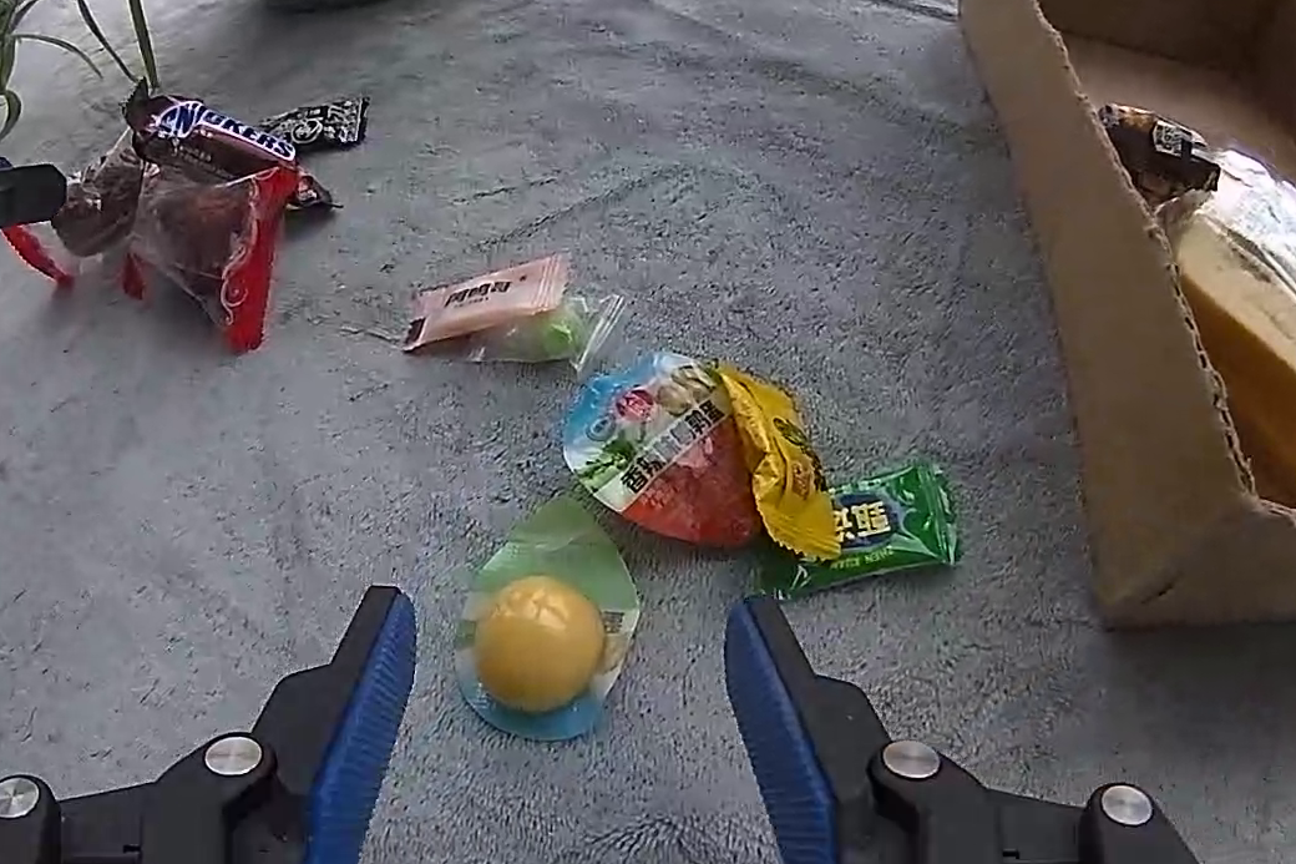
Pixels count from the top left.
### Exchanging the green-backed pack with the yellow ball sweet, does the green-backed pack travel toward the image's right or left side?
Left

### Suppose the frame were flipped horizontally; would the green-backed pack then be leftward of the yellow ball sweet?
Yes

